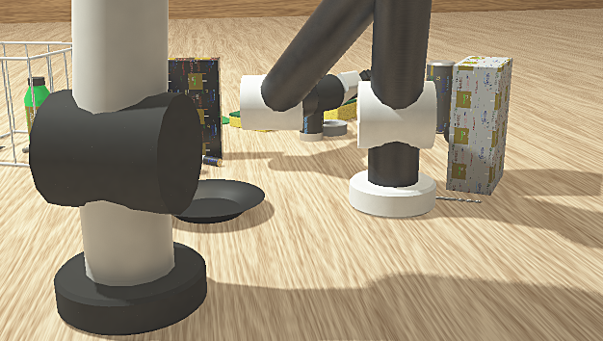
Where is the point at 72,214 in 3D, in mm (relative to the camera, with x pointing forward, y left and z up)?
(873, 303, -58)

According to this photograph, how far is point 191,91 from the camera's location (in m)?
1.07

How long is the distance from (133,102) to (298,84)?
41.2 cm

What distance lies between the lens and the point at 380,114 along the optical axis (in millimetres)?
828

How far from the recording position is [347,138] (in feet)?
4.10

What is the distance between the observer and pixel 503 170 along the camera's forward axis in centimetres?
102.1

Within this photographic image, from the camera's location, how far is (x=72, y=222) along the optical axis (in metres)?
0.85

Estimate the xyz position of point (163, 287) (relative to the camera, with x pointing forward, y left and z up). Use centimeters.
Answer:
(59.8, 12.5, -10.5)

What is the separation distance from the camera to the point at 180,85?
1071 mm

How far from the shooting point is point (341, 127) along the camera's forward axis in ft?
4.14

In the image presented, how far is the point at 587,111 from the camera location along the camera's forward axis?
1457mm

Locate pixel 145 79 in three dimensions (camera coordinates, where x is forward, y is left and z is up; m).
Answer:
(0.569, 0.134, 0.078)

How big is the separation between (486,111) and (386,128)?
0.540ft

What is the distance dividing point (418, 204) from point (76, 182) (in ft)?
1.47

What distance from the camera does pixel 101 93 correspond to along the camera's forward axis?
558 millimetres

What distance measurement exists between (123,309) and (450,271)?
339 mm

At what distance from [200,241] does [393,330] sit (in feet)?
0.93
